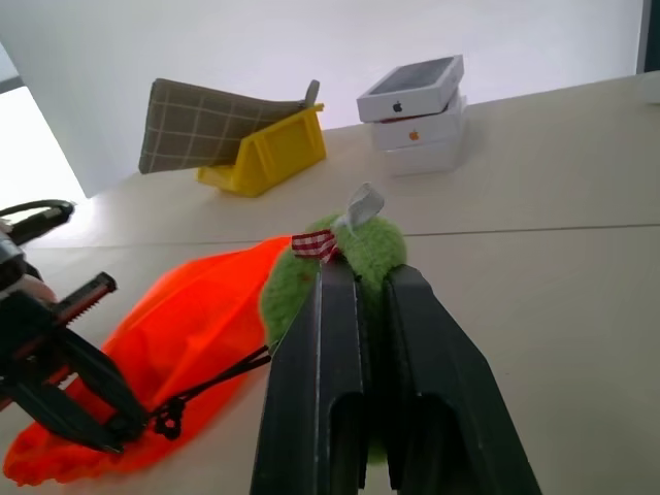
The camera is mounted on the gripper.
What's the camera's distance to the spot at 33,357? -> The spot at 33,357 sits about 21.6 cm away.
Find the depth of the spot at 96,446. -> I'd say 20.2 cm.
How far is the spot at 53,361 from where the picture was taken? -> Roughly 22.0 cm.
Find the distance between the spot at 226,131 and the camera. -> The depth is 52.5 cm.
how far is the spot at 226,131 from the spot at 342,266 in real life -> Looks like 48.2 cm.
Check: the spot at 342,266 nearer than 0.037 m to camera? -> No
